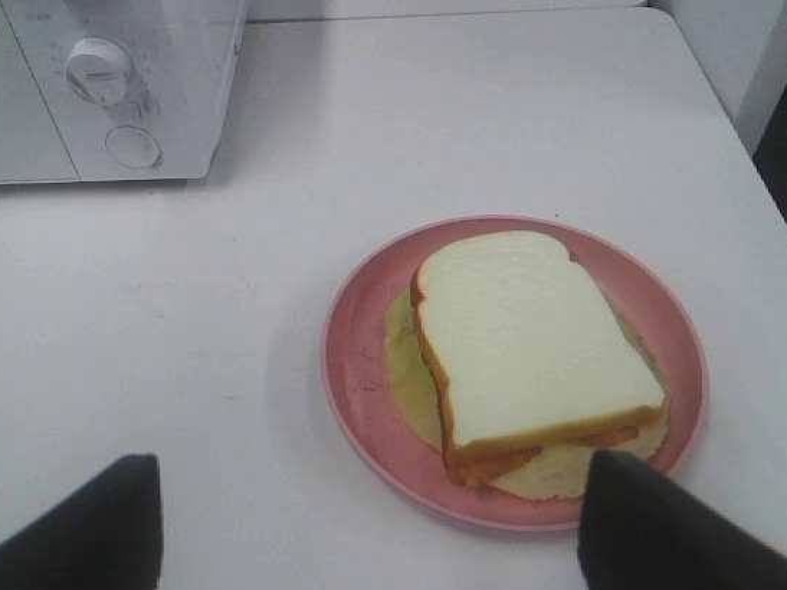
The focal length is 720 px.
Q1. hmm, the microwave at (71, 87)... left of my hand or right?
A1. left

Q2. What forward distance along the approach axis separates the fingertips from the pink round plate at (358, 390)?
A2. 10.6 in

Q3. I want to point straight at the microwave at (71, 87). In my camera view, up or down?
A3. up

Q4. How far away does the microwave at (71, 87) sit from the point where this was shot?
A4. 18.1 in

